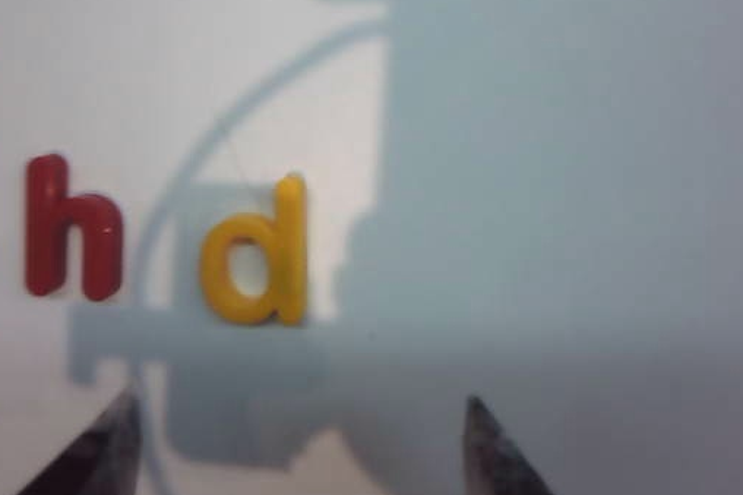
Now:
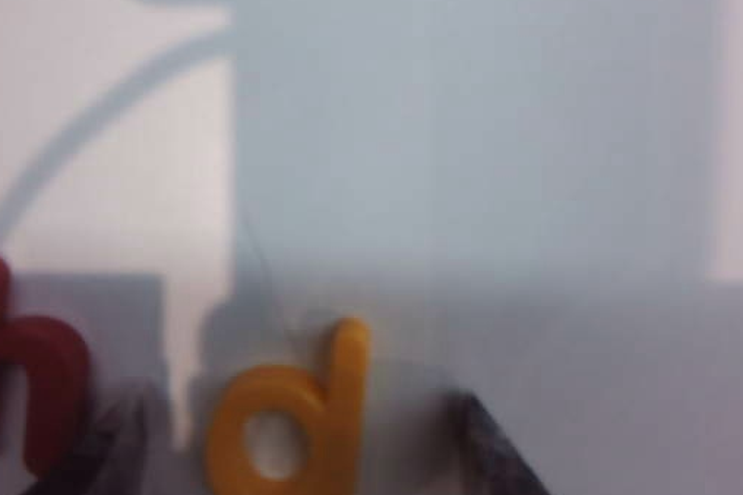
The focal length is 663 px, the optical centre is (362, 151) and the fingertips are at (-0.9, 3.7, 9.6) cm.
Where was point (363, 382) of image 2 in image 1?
[302, 217]
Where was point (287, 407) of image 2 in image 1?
[248, 233]
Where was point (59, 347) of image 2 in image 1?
[100, 208]
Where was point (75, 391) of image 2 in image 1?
[114, 241]
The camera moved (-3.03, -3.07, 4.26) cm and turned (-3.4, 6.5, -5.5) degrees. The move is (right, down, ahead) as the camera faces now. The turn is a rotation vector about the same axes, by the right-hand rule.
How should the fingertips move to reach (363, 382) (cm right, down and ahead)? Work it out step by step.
Same point in image 1: (302, 217)
Lens distortion: small
Corrected for the turn = (302, 217) rotated by (3.4, -6.5, 5.5) degrees = (221, 169)
Parallax in y = 169 - 382 = -213 px
Pixels from centre = 169 - 151 = 18 px
Depth = (focal length · move down - pixels from centre · move ahead) / parallax = (663 · (-3.07) - 18 · 4.26) / (-213) = (-2035.41 - 76.68) / (-213) = -2112.09 / (-213) = 9.9 cm
Right of the camera = (x - centre x) · depth / focal length = (363 - 362) · 9.9 / 663 = 0.0 cm
Down from the camera = (y - centre y) · depth / focal length = (382 - 151) · 9.9 / 663 = 3.4 cm
From the fingertips = (right, down, depth) - fingertips = (0.0, 3.4, 9.9) - (-0.9, 3.7, 9.6) = (0.9, -0.3, 0.3) cm
Is that point where the fingertips would close? yes
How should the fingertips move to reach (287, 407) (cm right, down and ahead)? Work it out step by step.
Same point in image 1: (248, 233)
Lens distortion: small
Corrected for the turn = (248, 233) rotated by (3.4, -6.5, 5.5) degrees = (164, 180)
Parallax in y = 180 - 407 = -227 px
Pixels from centre = 180 - 151 = 29 px
Depth = (focal length · move down - pixels from centre · move ahead) / parallax = (663 · (-3.07) - 29 · 4.26) / (-227) = (-2035.41 - 123.54) / (-227) = -2158.95 / (-227) = 9.5 cm
Right of the camera = (x - centre x) · depth / focal length = (287 - 362) · 9.5 / 663 = -1.1 cm
Down from the camera = (y - centre y) · depth / focal length = (407 - 151) · 9.5 / 663 = 3.7 cm
From the fingertips = (right, down, depth) - fingertips = (-1.1, 3.7, 9.5) - (-0.9, 3.7, 9.6) = (-0.2, 0.0, -0.1) cm
Is that point where the fingertips would close? yes
